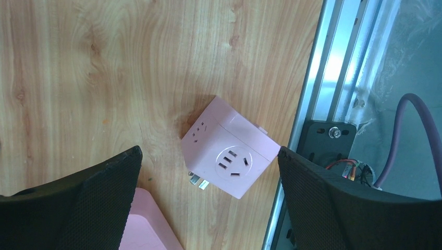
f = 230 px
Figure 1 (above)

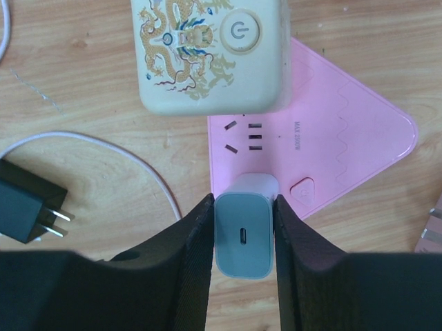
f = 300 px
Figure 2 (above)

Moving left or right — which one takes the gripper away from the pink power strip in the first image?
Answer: Right.
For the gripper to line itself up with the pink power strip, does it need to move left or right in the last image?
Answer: Right.
